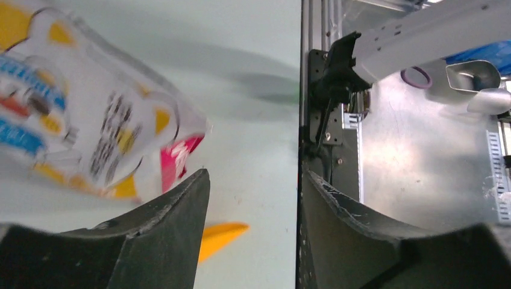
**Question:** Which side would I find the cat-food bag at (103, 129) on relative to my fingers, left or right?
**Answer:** left

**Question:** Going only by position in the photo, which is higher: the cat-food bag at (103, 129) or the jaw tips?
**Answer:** the cat-food bag at (103, 129)

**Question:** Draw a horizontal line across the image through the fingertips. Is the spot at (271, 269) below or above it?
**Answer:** below

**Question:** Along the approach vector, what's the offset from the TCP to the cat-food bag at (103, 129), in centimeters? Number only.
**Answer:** 8.6

